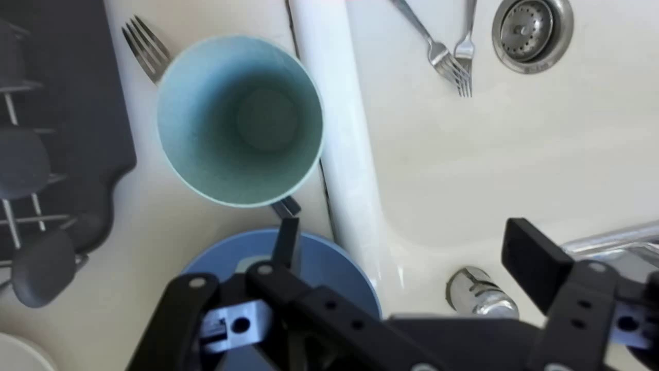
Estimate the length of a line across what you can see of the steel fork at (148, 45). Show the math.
Actual span ~ 2.3 cm
Endpoints: (135, 56), (159, 38)
Apparent span = sqrt((159 - 135)**2 + (56 - 38)**2) = 30 px
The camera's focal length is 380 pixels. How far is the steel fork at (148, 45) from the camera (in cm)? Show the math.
Distance from the camera = focal length * actual span / apparent span = 380 * 2.3 / 30 = 29.1 cm
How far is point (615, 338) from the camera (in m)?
0.115
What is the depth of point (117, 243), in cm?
33.3
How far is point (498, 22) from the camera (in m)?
0.498
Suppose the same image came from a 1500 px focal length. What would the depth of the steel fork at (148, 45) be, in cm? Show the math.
Distance from the camera = focal length * actual span / apparent span = 1500 * 2.3 / 30 = 115.0 cm
